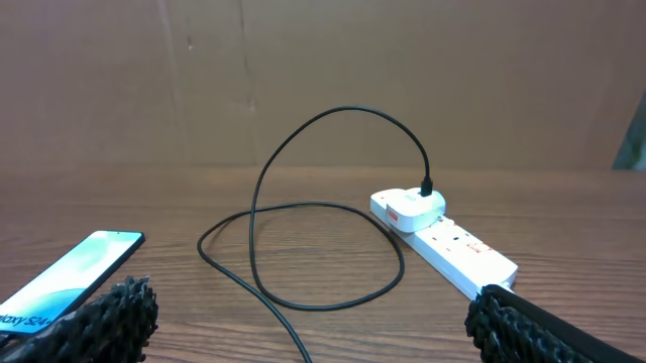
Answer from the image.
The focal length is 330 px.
<question>What's the horizontal offset of the phone from the tool tip in this view in mm?</question>
<answer>274 millimeters to the left</answer>
<question>Compute the distance along the gripper's forward axis from the finger tips to the phone. (Unit: mm)</question>
<answer>around 191 millimeters</answer>
